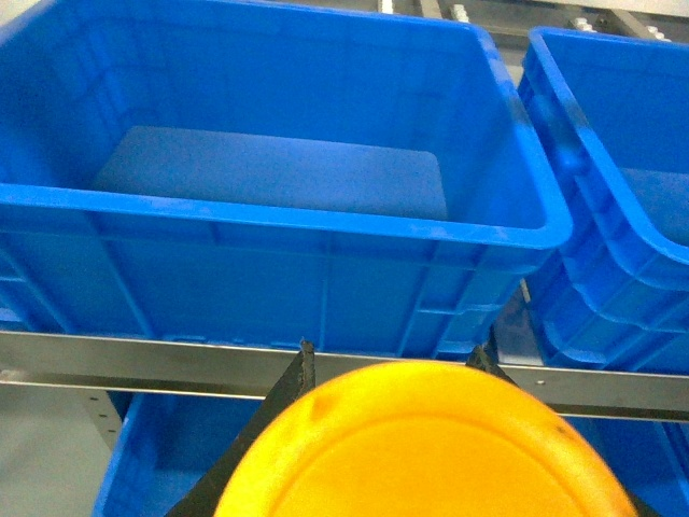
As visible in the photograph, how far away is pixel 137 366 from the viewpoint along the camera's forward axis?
0.367 metres

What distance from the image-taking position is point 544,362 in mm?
366

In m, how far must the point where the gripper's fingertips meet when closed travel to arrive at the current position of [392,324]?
0.221

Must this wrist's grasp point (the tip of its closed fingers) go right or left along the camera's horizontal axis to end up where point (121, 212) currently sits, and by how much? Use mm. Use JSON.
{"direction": "left", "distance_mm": 130}

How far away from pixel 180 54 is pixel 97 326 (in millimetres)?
332

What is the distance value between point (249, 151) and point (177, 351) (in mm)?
288

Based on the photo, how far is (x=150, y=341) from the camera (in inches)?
12.90

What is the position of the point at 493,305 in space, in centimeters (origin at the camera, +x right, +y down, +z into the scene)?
(10.2, 2.6, 30.8)

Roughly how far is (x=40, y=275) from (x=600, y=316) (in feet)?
1.275

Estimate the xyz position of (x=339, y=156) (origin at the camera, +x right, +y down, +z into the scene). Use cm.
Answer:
(-1.3, -14.2, 54.7)

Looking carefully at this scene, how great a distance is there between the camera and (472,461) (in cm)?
6.9

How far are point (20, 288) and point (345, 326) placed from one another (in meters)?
0.221

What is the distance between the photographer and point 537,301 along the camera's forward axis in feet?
1.272

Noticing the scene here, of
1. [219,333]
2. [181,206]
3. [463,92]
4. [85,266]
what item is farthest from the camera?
[463,92]

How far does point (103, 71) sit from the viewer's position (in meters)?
0.479

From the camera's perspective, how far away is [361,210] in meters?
0.493

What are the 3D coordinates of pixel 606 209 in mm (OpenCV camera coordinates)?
(181, -42, 303)

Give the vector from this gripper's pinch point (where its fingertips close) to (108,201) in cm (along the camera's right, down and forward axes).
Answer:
(-13.8, -5.9, 12.8)

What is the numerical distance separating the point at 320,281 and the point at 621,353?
0.824 ft

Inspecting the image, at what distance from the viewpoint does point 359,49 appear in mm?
477

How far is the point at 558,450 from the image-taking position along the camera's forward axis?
6.8 cm

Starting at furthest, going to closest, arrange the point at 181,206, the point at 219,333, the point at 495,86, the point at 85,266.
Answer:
the point at 495,86 > the point at 219,333 > the point at 85,266 > the point at 181,206

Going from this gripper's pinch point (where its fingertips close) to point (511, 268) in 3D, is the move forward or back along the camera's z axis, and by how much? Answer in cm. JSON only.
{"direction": "forward", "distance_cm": 17.0}

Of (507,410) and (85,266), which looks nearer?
(507,410)

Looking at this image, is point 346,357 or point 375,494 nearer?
point 375,494

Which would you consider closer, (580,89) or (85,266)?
(85,266)

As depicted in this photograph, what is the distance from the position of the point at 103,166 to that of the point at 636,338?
1.830 feet
